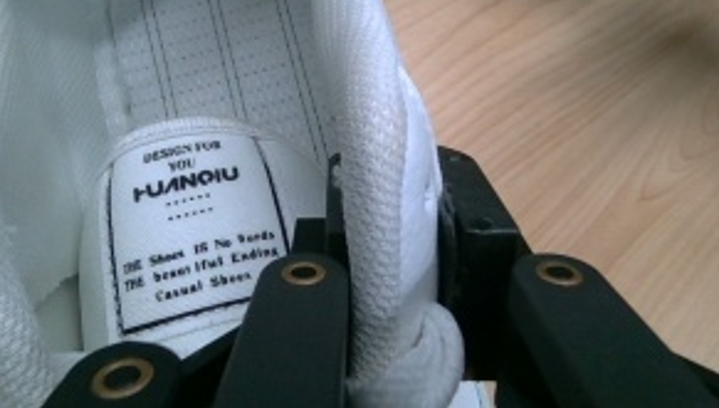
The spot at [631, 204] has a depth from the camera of 27.1 centimeters.
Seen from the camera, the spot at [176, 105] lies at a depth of 14.6 centimeters.
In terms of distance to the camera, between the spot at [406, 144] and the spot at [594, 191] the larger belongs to the spot at [594, 191].
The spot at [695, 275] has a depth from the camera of 27.0 centimeters.
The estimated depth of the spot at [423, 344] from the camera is 7.4 centimeters.
